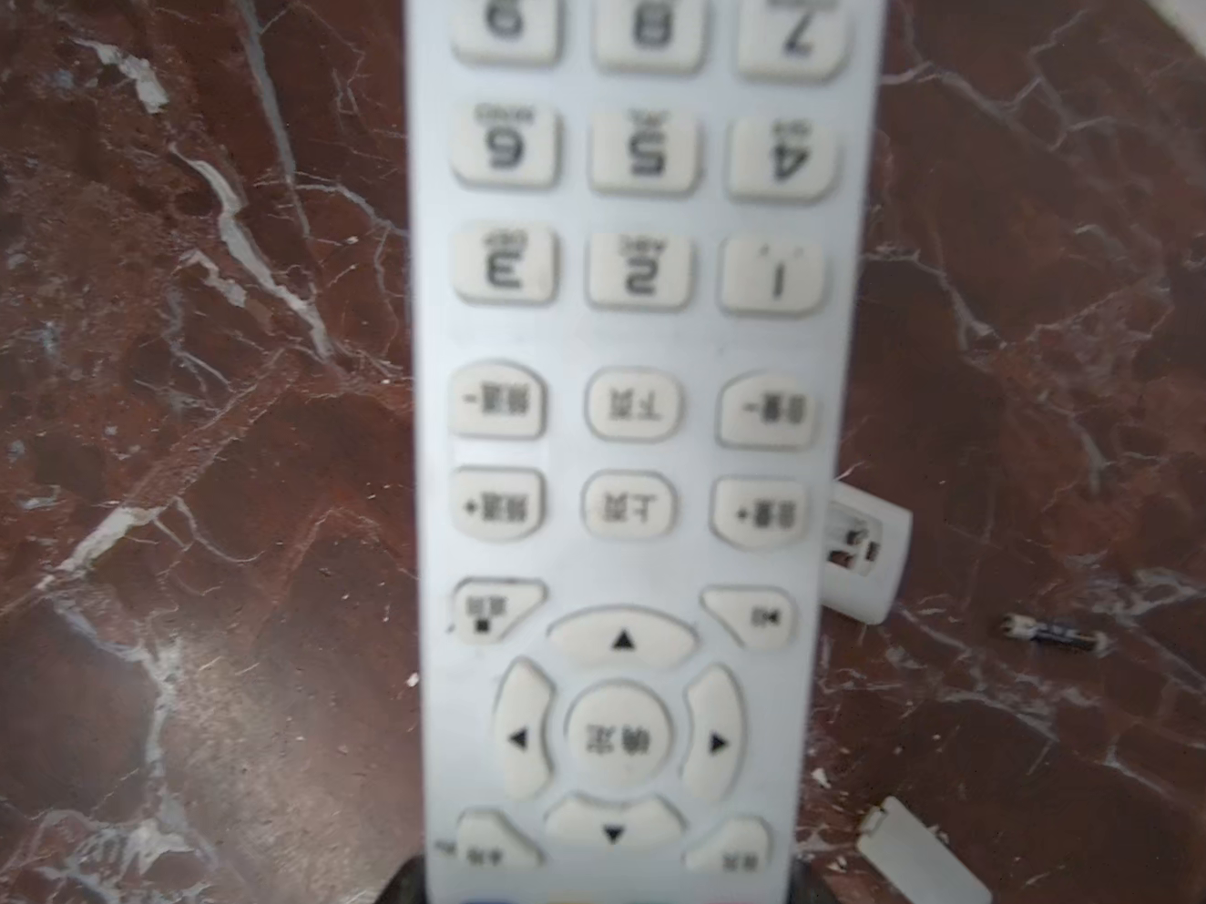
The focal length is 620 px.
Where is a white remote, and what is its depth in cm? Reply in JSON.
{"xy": [642, 131], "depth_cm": 6.2}
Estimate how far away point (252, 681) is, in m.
0.253
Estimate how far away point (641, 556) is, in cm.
7.2
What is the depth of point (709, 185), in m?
0.064
